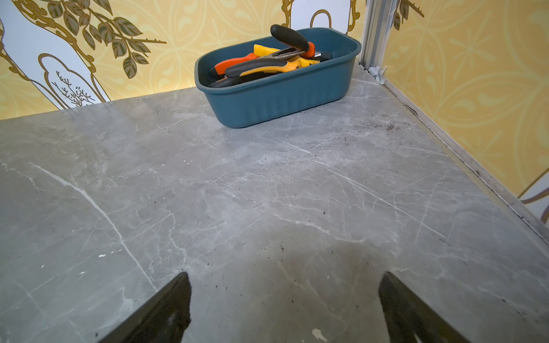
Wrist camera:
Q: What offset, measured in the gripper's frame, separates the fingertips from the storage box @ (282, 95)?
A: 1 millimeter right, 57 millimeters up, 228 millimeters forward
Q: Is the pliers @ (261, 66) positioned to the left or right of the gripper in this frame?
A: Left
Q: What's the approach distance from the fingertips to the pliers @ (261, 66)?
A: 247 millimeters
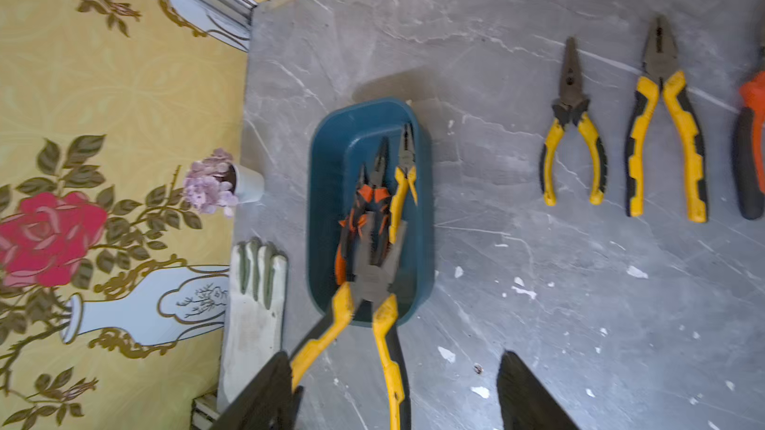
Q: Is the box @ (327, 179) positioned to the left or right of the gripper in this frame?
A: Left
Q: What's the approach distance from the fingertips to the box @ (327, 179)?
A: 338 millimeters
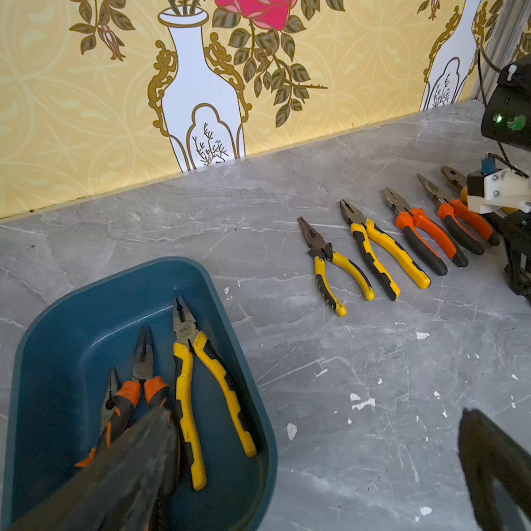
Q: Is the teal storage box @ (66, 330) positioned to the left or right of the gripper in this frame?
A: Left
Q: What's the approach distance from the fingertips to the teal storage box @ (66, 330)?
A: 164 millimeters
